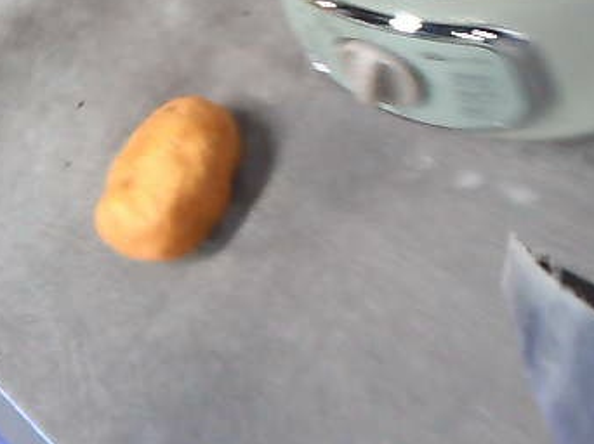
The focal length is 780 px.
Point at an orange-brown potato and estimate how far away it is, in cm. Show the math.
Location: (167, 188)
Endpoints: (133, 257), (210, 102)
Apparent size = √((210 − 133)² + (257 − 102)²) = 173 px
True size ≈ 8.9 cm
Depth = focal length × true size ÷ apparent size = 780 × 8.9 ÷ 173 = 40.1 cm
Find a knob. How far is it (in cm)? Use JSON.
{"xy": [376, 75], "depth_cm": 31.7}
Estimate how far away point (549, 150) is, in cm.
36.7
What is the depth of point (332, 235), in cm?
38.9
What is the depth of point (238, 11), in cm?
48.4
